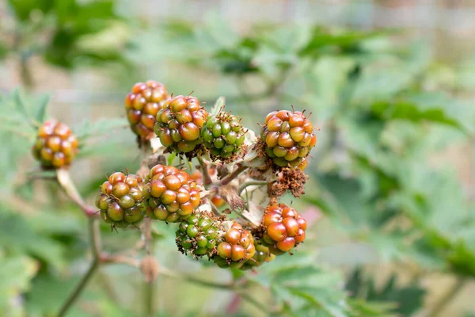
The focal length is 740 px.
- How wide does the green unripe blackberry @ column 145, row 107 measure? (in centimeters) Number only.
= 1.1
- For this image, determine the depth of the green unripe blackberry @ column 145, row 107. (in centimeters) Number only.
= 24.1
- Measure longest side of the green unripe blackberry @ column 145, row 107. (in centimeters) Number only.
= 1.9
